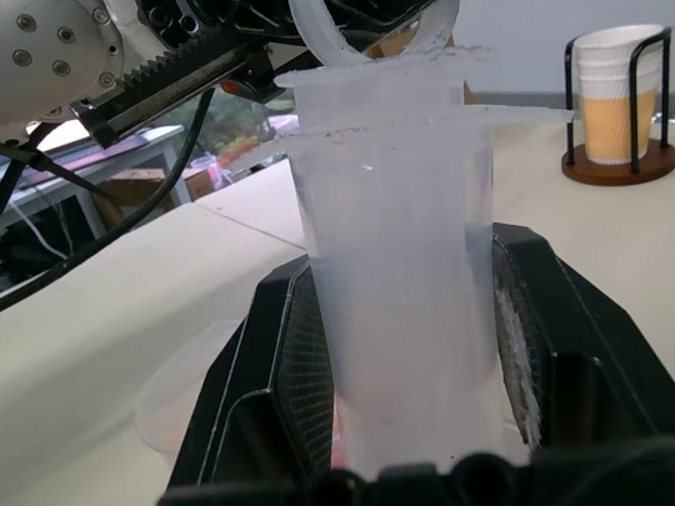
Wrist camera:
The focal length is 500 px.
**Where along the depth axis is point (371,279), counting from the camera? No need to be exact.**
approx. 8 centimetres

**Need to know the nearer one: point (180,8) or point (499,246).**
point (499,246)

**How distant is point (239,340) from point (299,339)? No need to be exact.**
approx. 1 centimetre

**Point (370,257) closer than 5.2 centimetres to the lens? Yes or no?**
no

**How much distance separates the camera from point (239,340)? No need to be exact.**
approx. 7 centimetres

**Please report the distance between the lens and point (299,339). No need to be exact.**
approx. 8 centimetres

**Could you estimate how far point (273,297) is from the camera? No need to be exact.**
approx. 8 centimetres

